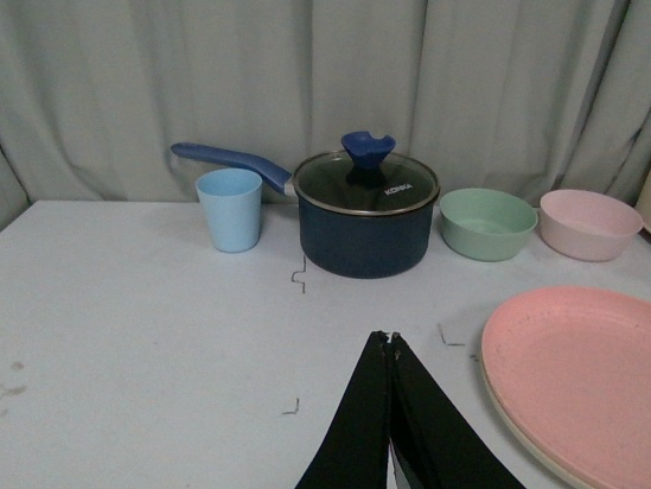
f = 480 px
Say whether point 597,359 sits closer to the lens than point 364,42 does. yes
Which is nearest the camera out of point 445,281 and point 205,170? point 445,281
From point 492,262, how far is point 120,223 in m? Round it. 0.49 meters
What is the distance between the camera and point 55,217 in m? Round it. 0.65 meters
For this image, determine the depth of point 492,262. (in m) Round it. 0.57 meters
